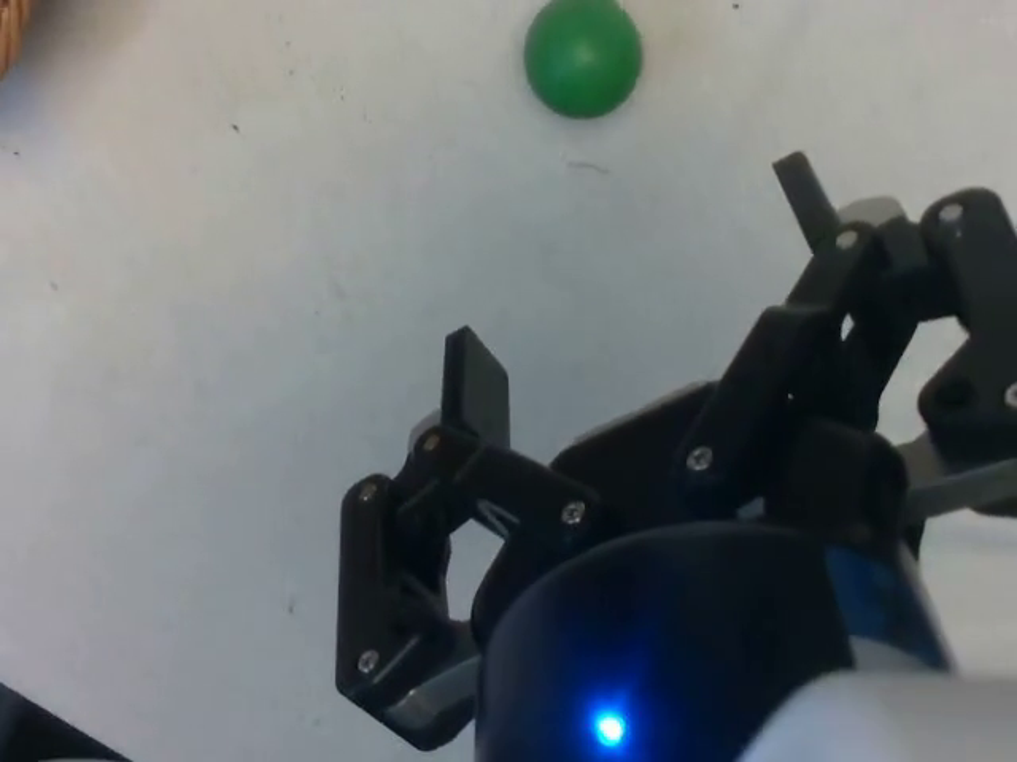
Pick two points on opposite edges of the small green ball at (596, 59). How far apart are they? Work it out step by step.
Physical size ≈ 4.2 cm
Edge pixels: (525, 59), (642, 59)
Size in the image = 642 − 525 = 117 px
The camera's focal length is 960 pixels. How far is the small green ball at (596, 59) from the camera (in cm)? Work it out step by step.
Depth = focal length × physical size ÷ size in the image = 960 × 4.2 ÷ 117 = 34.5 cm
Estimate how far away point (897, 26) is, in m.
0.370
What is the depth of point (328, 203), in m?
0.425
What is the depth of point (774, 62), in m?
0.380
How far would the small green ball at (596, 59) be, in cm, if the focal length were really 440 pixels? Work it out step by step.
Depth = focal length × physical size ÷ size in the image = 440 × 4.2 ÷ 117 = 15.8 cm
